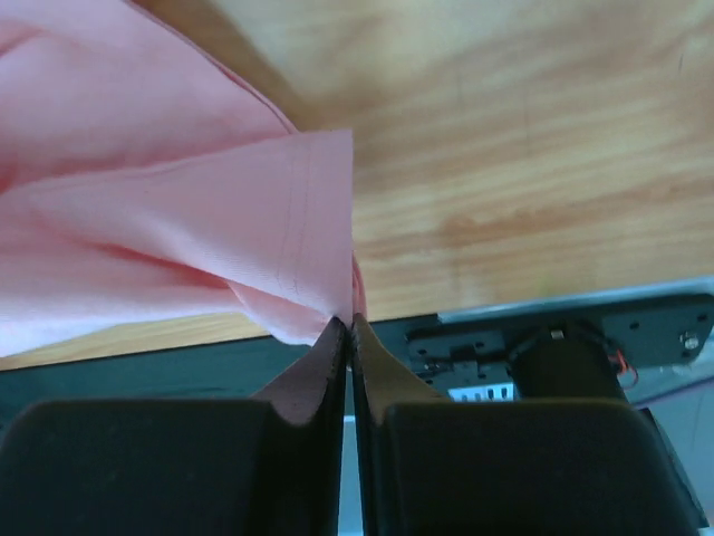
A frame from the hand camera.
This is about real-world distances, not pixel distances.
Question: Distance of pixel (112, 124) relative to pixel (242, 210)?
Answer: Close to 75 millimeters.

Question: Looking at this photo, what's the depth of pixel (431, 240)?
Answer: About 253 millimeters from the camera.

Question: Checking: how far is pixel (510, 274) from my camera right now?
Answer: Pixel (510, 274) sits about 270 millimeters away.

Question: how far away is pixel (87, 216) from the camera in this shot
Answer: Roughly 217 millimeters from the viewpoint.

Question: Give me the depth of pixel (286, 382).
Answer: Looks like 89 millimeters.

